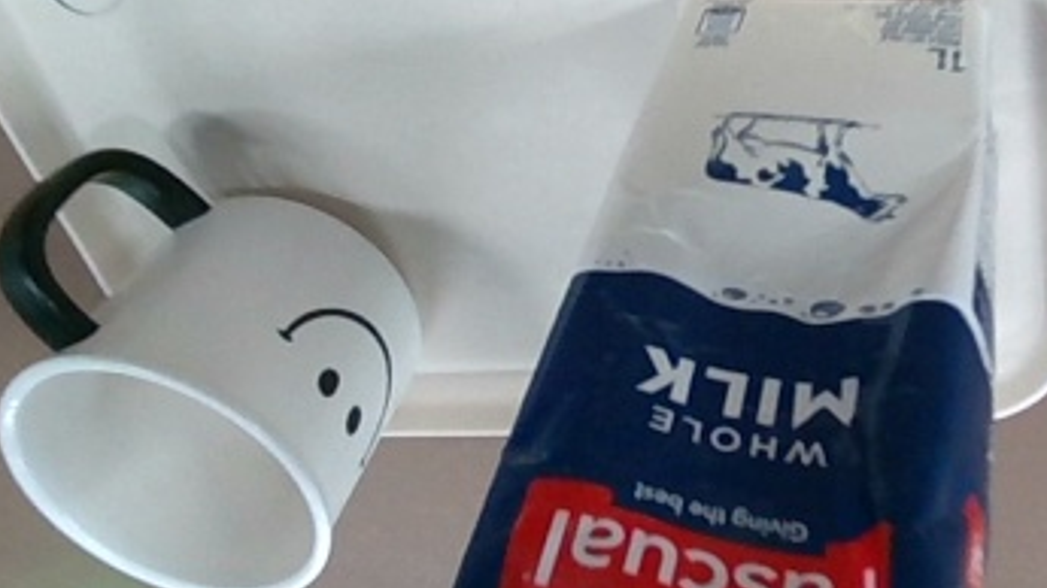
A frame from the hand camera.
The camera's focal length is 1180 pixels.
> Tell me which way the cup should move sideways to be centred in the frame.
right
> Is the cup under 2 inches across?
No
